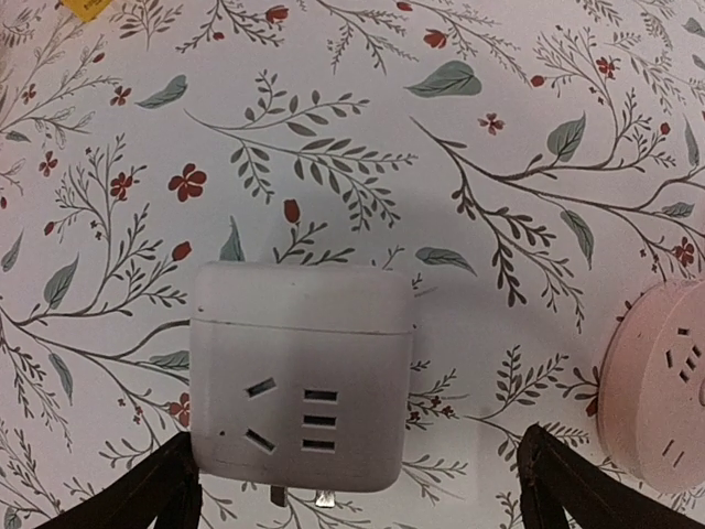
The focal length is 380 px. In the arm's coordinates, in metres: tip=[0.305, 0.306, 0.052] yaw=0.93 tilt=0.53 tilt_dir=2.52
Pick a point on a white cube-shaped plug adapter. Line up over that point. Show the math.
White cube-shaped plug adapter: pixel (302, 347)
Where the gripper would land: (358, 456)
Error right in the image ≈ -0.012 m
Error up in the image ≈ 0.032 m
Image right, in the arm's axes = (cos(yaw), sin(yaw)) = (cos(0.93), sin(0.93)) = (0.598, 0.802)
Image up, in the arm's axes = (-sin(yaw), cos(yaw)) = (-0.802, 0.598)
Move = error right × image right + error up × image up = -0.012 × (0.598, 0.802) + 0.032 × (-0.802, 0.598) = (-0.033, 0.010) m
New position = tip + move = (0.305, 0.306) + (-0.033, 0.010) = (0.272, 0.316) m
Length of the move = √((-0.033)² + 0.010²) = 0.034 m
Lined up before the move (within 0.02 m)? 0.034 ≥ 0.02, so no
